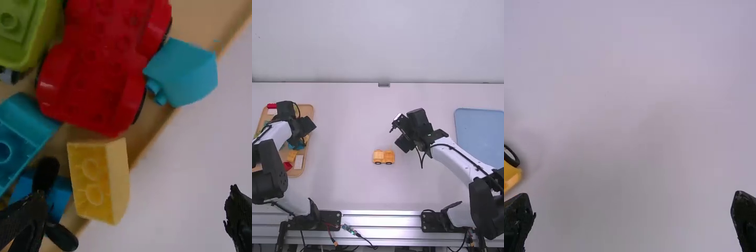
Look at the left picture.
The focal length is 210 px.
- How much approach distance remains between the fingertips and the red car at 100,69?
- approx. 4.7 cm
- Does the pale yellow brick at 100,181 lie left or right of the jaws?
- left
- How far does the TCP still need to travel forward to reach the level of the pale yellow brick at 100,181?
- approx. 2.3 cm
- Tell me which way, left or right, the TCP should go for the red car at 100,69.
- left
